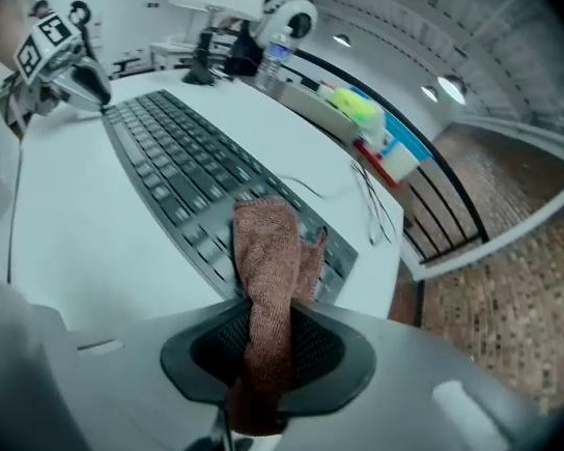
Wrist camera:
please estimate depth for the surface at (194, 91)
Give it in cm. Answer: ~25.7 centimetres
how far the surface at (371, 191) from the surface at (274, 120)
Give it in cm. Answer: ~26.2 centimetres
Camera distance of the surface at (371, 191)? Give it in cm. Answer: ~31.8 centimetres
